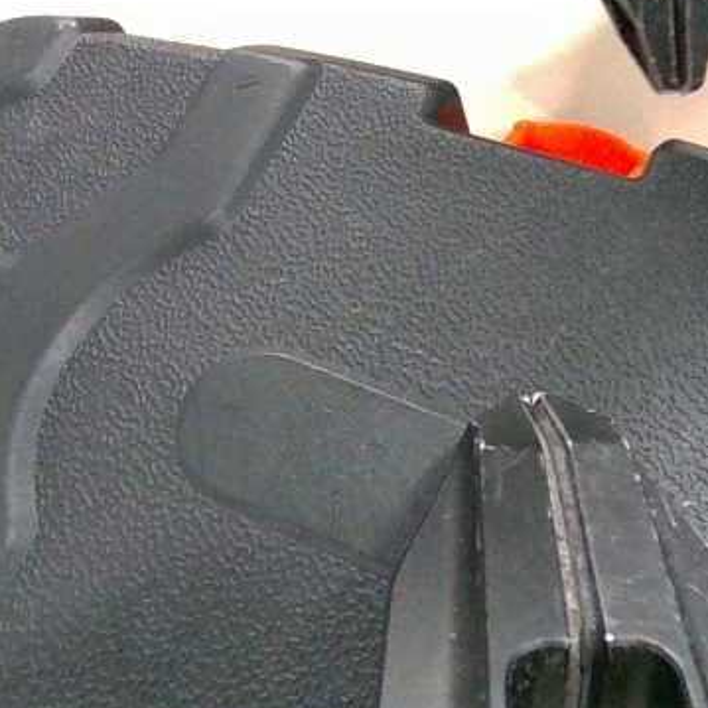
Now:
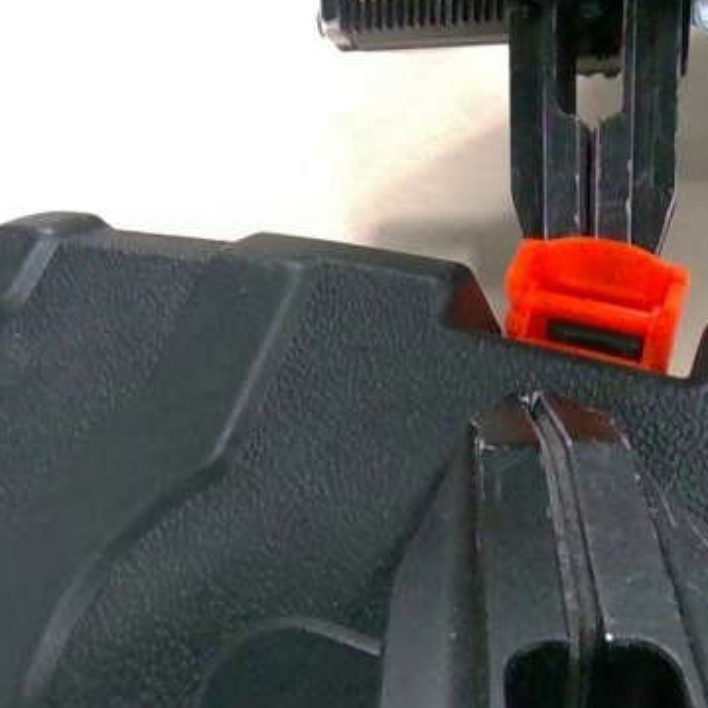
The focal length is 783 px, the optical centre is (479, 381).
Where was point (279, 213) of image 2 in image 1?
hidden
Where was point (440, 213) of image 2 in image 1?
hidden
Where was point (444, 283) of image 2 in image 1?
[432, 89]
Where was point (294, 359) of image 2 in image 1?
[293, 145]
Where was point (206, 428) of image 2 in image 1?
[210, 193]
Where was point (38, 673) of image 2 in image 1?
[45, 374]
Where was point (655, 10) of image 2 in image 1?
out of view
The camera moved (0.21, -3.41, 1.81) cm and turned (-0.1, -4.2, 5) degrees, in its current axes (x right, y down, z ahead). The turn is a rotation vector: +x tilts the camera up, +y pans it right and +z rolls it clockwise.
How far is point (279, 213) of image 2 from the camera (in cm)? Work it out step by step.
In image 1: hidden, so can't triangulate
Depth by eye ≈ 19.2 cm
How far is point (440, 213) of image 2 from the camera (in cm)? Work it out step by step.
In image 1: hidden, so can't triangulate
Depth by eye ≈ 18.5 cm
